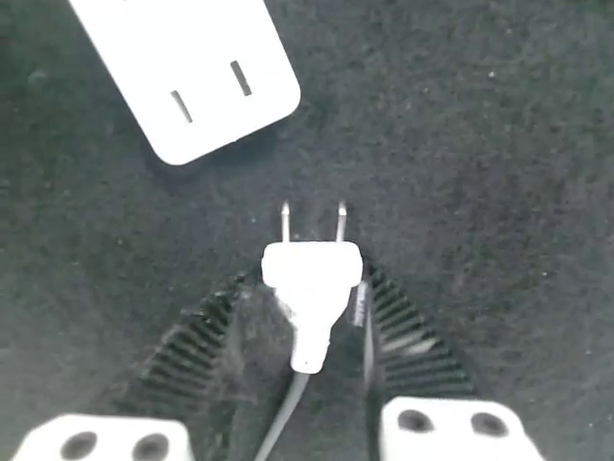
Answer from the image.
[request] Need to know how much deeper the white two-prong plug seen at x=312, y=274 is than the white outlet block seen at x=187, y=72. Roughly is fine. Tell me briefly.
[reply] Something like 3 cm.
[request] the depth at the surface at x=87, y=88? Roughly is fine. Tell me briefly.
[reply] Looks like 9 cm.
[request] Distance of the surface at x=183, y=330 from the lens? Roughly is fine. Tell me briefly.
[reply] The camera is 10 cm from the surface at x=183, y=330.
